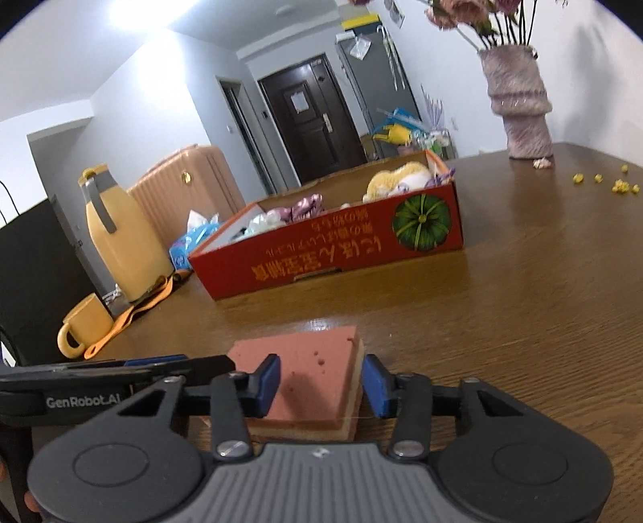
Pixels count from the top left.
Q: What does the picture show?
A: It shows a gripper's view of a wooden table holding a pink block, an open red box, a yellow jug and mug, and a vase of flowers, in a white-walled room.
Q: Please estimate how far the spot at pixel (405, 451) lies from the table at (523, 322). (in metres) Answer in JSON.
A: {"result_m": 0.17}
Q: Quick one: depth of the spot at pixel (153, 120)? (in metres) Answer in JSON.
A: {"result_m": 2.36}
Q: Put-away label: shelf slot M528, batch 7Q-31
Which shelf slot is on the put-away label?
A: Shelf slot M528
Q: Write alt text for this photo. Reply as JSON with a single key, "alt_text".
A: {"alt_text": "A black gripper reaches over a wooden table toward a pink square block, with a red cardboard box, a yellow jug and a vase of flowers behind it."}
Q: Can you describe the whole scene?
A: A black gripper is held over a brown wooden table, with a pink square block just beyond its fingers. Further back are an open red box with items inside, a yellow jug and mug, and a textured vase of pink flowers. Behind the table are a pinkish-tan suitcase, white walls and a dark door.
